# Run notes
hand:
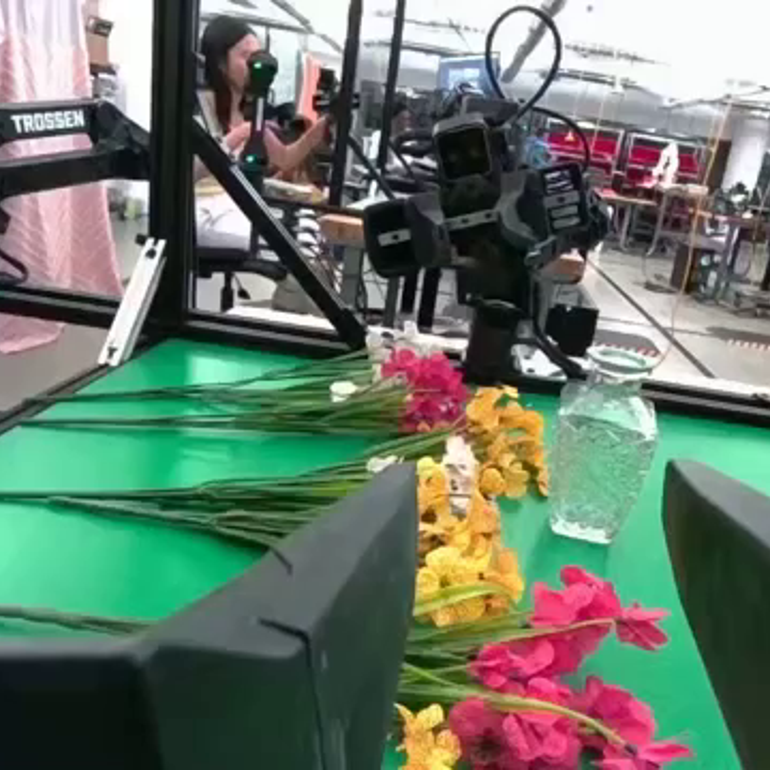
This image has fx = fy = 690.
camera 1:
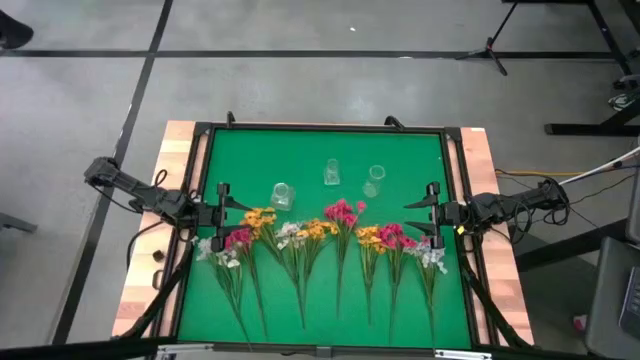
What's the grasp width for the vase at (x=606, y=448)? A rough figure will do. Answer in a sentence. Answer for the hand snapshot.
It's about 7 centimetres across.
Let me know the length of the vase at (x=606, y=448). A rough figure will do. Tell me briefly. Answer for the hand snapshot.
14 centimetres end to end.
